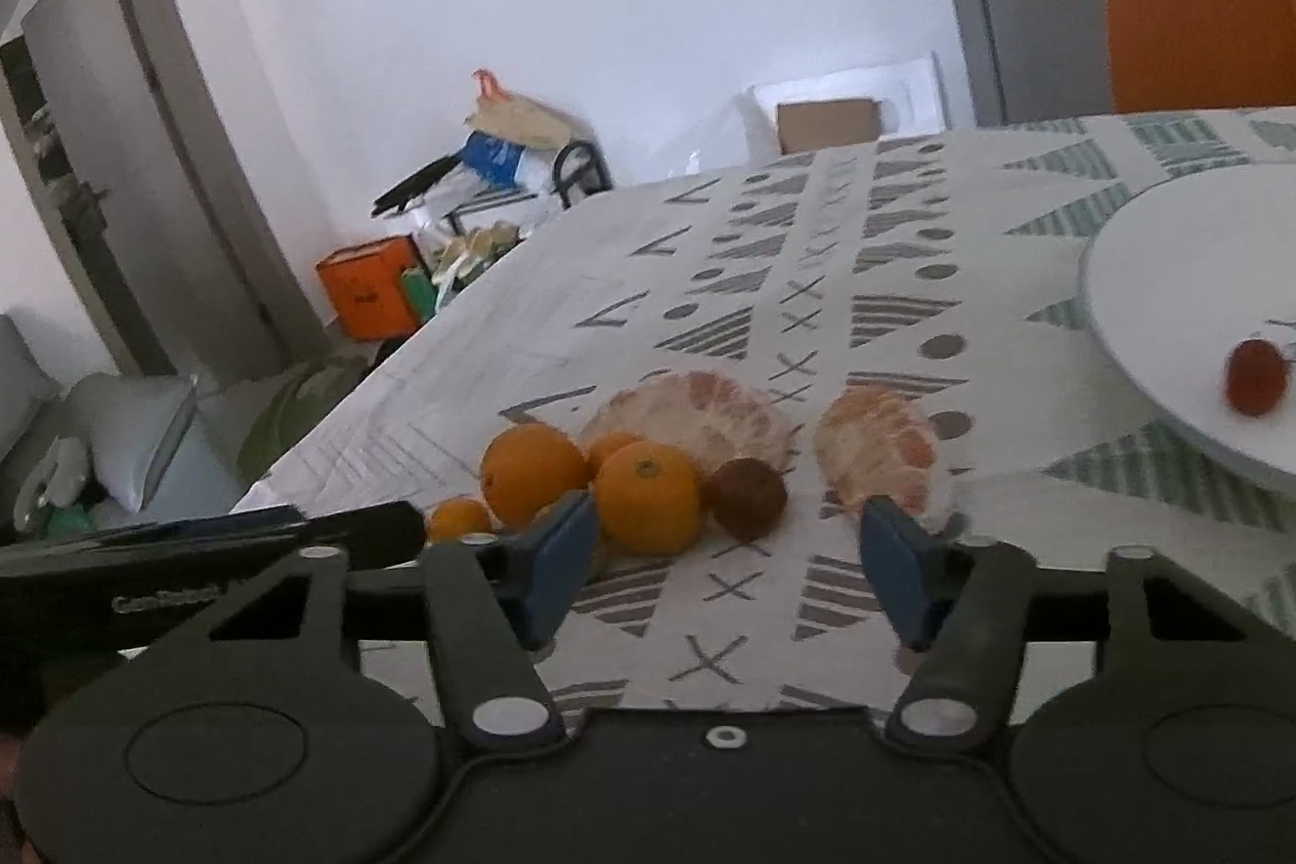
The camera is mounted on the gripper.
A grasp on the brown fruit @ (746, 496) requires a jaw opening of about 2.6 centimetres.
The camera depth at the round white plate is 24.8 centimetres.
The range from the camera to the small orange fruit @ (648, 487) is 22.8 centimetres.
